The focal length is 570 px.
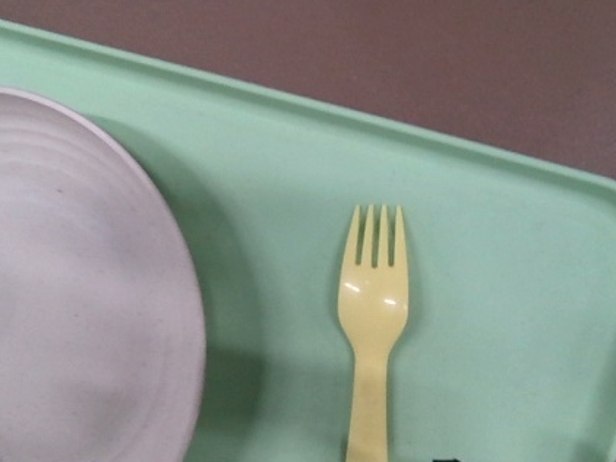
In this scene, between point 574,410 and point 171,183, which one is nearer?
point 574,410

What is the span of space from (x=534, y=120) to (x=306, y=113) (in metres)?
0.084

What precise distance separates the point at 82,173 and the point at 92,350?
7.4cm

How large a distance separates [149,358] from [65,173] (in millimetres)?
85

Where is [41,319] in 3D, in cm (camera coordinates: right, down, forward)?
(-11.4, 3.8, 23.8)

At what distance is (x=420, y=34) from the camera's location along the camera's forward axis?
0.216m

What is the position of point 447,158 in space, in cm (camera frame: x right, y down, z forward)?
(5.1, -2.7, 21.2)

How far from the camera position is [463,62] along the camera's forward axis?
8.39 inches

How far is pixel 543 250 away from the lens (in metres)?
0.204

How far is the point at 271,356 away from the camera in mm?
222

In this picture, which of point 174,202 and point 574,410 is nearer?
point 574,410

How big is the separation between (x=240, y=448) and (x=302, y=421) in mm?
28

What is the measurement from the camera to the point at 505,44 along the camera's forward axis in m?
0.211

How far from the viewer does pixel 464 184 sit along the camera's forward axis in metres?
0.210

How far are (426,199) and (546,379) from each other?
0.079 metres

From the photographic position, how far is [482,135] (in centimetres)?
21.1

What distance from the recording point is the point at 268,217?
0.223m

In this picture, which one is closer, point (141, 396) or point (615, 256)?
point (615, 256)

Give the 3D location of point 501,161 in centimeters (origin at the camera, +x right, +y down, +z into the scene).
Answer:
(6.9, -2.5, 20.5)

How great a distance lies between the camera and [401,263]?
0.682 feet

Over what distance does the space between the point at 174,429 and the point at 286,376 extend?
0.050 meters
